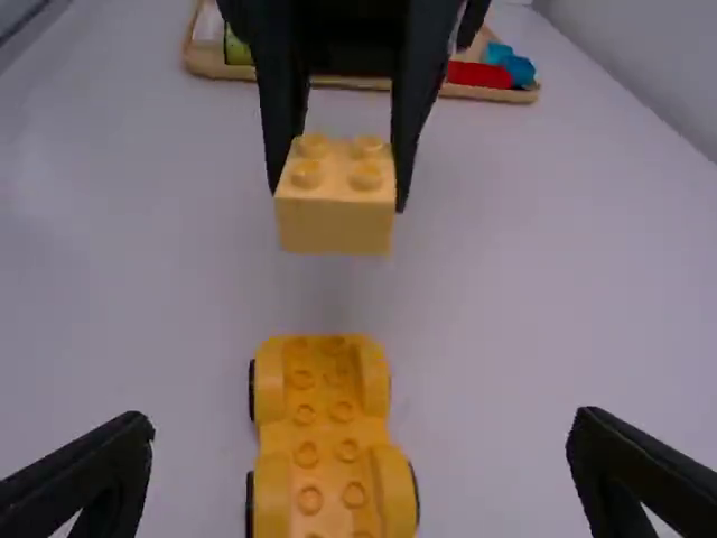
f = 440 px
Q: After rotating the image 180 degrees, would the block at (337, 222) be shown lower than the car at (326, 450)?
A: yes
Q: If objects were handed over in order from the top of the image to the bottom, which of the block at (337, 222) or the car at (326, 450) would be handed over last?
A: the car
